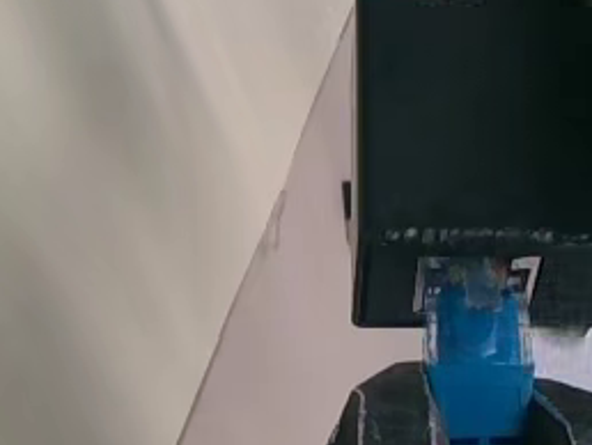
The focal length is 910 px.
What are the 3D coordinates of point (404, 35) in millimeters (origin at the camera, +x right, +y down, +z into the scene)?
(13, -22, 109)

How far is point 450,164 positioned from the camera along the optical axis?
3.79 inches

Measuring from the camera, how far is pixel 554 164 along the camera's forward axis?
0.094 metres

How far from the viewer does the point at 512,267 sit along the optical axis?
9.2cm

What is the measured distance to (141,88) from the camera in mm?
258

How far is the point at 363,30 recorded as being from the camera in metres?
0.111

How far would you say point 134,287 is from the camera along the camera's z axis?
242mm

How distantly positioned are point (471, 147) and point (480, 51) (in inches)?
0.54

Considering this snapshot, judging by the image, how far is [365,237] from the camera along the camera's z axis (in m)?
0.097

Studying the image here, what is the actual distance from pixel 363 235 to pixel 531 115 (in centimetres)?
2.3

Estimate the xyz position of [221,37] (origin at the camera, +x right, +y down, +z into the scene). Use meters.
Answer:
(-0.024, -0.061, 0.310)

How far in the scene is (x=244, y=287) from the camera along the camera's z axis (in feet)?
0.998

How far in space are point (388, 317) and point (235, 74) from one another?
22.2cm

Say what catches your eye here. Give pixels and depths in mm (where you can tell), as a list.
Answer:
- box [586, 141]: 95 mm
- blue Ethernet cable [480, 365]
